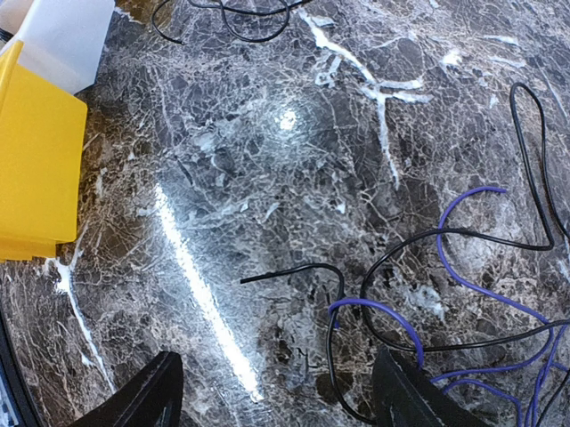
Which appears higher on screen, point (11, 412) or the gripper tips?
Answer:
the gripper tips
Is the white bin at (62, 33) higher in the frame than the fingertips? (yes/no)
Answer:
yes
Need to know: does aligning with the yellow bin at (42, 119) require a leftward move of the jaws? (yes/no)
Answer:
yes
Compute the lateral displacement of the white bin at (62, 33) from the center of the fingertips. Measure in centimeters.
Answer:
left 15.2 centimeters
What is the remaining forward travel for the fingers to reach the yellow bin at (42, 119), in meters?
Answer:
0.092 meters
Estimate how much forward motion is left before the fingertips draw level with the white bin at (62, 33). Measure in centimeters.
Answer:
13.0 centimeters
